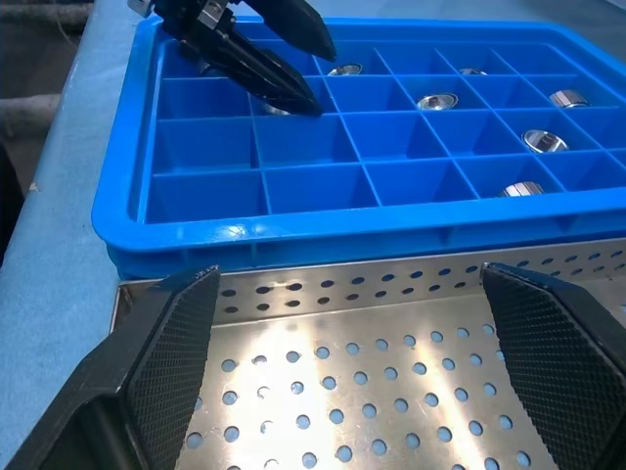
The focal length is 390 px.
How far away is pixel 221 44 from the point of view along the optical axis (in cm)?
21.7

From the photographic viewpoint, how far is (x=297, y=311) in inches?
7.57

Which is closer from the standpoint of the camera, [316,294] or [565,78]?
[316,294]

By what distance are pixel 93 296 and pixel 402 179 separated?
0.615ft

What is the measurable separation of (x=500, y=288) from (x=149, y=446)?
3.21 inches

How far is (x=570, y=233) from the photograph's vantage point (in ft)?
0.631

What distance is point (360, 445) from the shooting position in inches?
6.24

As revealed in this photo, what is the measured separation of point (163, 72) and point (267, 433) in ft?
0.792

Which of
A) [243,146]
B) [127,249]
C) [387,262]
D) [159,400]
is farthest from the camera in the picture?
[243,146]

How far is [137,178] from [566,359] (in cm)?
18.0

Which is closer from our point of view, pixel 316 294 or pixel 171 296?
pixel 171 296

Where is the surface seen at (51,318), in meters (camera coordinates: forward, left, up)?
(0.190, 0.128, -0.042)

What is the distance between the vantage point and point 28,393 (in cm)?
16.5

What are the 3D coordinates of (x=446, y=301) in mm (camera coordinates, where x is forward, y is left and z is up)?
(205, -74, -35)

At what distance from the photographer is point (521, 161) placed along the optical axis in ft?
0.802

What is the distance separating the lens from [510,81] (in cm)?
31.8

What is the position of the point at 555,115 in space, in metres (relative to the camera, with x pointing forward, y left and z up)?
(0.282, -0.183, 0.089)

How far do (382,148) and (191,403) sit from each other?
23.8 cm

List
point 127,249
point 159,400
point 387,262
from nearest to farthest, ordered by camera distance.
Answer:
point 159,400
point 127,249
point 387,262

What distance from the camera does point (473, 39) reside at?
347 mm

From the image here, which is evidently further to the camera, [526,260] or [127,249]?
[526,260]

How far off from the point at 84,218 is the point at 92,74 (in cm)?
18.9

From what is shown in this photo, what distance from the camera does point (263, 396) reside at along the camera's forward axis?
16.7 cm
